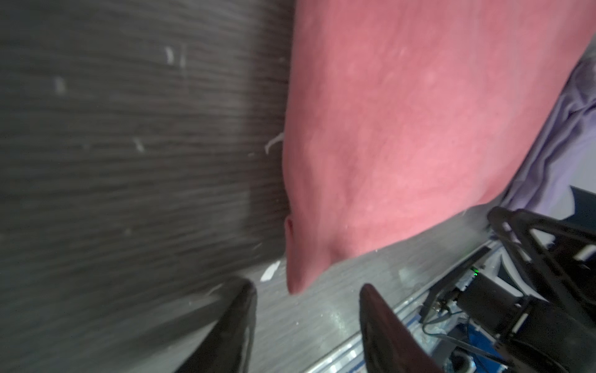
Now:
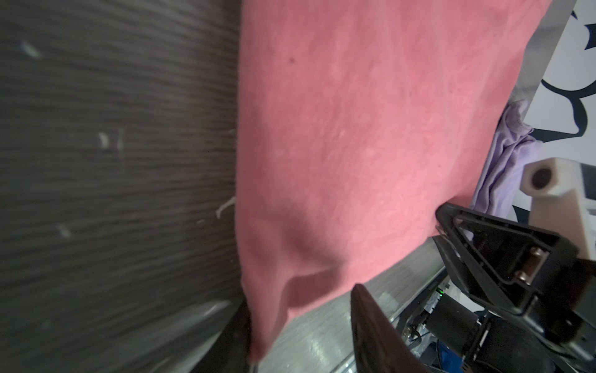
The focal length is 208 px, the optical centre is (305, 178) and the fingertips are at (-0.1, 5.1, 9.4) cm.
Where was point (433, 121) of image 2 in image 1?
[499, 55]
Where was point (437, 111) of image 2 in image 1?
[505, 44]
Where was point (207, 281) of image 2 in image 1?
[255, 217]
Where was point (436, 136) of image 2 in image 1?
[500, 75]
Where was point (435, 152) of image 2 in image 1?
[496, 95]
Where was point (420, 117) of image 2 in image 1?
[485, 47]
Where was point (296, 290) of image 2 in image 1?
[337, 235]
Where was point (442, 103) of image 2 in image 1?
[510, 33]
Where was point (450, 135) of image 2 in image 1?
[514, 77]
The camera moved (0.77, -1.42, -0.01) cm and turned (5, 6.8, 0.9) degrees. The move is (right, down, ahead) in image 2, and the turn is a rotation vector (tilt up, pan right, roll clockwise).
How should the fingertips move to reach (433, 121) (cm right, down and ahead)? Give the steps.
In image 1: (499, 55)
Lens distortion: small
Corrected for the turn = (499, 55) rotated by (-5, -6.8, -0.9) degrees = (449, 86)
Disparity in y = 86 - 121 = -35 px
Pixels from centre = 86 - 178 = -92 px
Depth = (focal length * move down - pixels from centre * move ahead) / disparity = (208 * (-1.42) - (-92) * (-0.01)) / (-35) = (-295.36 - 0.92) / (-35) = -296.28 / (-35) = 8.5 cm
Right of the camera = (x - centre x) * depth / focal length = (433 - 305) * 8.5 / 208 = 5.2 cm
Down from the camera = (y - centre y) * depth / focal length = (121 - 178) * 8.5 / 208 = -2.3 cm
Offset = (right, down, depth) - fingertips = (5.2, -2.3, 8.5) - (-0.1, 5.1, 9.4) = (5.3, -7.4, -0.9) cm
Between the fingers? no
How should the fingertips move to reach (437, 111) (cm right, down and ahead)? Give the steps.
In image 1: (505, 44)
Lens distortion: small
Corrected for the turn = (505, 44) rotated by (-5, -6.8, -0.9) degrees = (453, 77)
Disparity in y = 77 - 111 = -34 px
Pixels from centre = 77 - 178 = -101 px
Depth = (focal length * move down - pixels from centre * move ahead) / disparity = (208 * (-1.42) - (-101) * (-0.01)) / (-34) = (-295.36 - 1.01) / (-34) = -296.37 / (-34) = 8.7 cm
Right of the camera: about 5.5 cm
Down from the camera: about -2.6 cm
Offset = (right, down, depth) - fingertips = (5.5, -2.6, 8.7) - (-0.1, 5.1, 9.4) = (5.6, -7.7, -0.7) cm
Between the fingers? no
